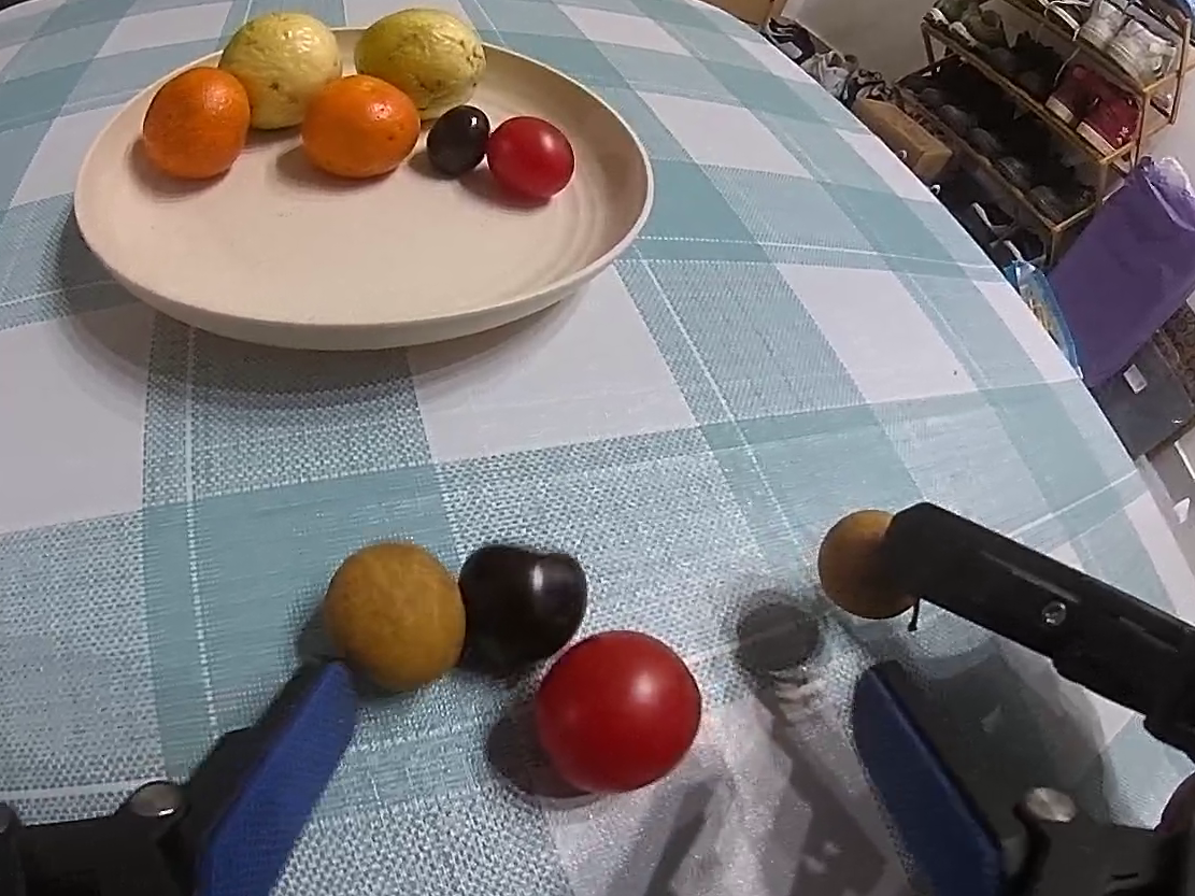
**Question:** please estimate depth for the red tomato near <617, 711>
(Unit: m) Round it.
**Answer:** 0.11 m

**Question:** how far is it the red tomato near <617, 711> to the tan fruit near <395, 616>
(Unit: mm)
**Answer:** 43 mm

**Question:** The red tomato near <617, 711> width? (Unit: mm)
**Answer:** 31 mm

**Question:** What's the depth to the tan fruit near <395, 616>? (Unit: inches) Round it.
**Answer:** 4 in

